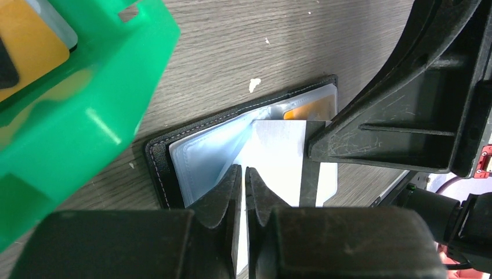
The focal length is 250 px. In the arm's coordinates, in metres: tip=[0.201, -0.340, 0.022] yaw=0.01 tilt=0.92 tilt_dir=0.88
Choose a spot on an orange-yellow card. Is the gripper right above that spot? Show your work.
Orange-yellow card: at (29, 43)
Going straight down, the gripper lands at: (231, 167)
Gap right in the image ≈ -0.088 m
Gap up in the image ≈ 0.061 m
Image right, in the arm's axes = (cos(yaw), sin(yaw)) = (cos(0.01), sin(0.01)) = (1.000, 0.010)
Image up, in the arm's axes = (-sin(yaw), cos(yaw)) = (-0.010, 1.000)
Move = gap right · image right + gap up · image up = -0.088 · (1.000, 0.010) + 0.061 · (-0.010, 1.000) = (-0.089, 0.060) m
Goal = tip + move = (0.201, -0.340) + (-0.089, 0.060) = (0.112, -0.280) m
Length of the move = √((-0.089)² + 0.060²) = 0.107 m
Lined up (within 0.02 m)? 0.107 ≥ 0.02, so no
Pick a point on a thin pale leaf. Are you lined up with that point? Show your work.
Thin pale leaf: at (242, 145)
Going straight down, the gripper lands at: (231, 167)
Gap right in the image ≈ 0.004 m
Gap up in the image ≈ 0.014 m
Image right, in the arm's axes = (cos(yaw), sin(yaw)) = (cos(0.01), sin(0.01)) = (1.000, 0.010)
Image up, in the arm's axes = (-sin(yaw), cos(yaw)) = (-0.010, 1.000)
Move = gap right · image right + gap up · image up = 0.004 · (1.000, 0.010) + 0.014 · (-0.010, 1.000) = (0.004, 0.014) m
Goal = tip + move = (0.201, -0.340) + (0.004, 0.014) = (0.205, -0.326) m
Length of the move = √(0.004² + 0.014²) = 0.015 m
Lined up (within 0.02 m)? 0.015 < 0.02, so yes
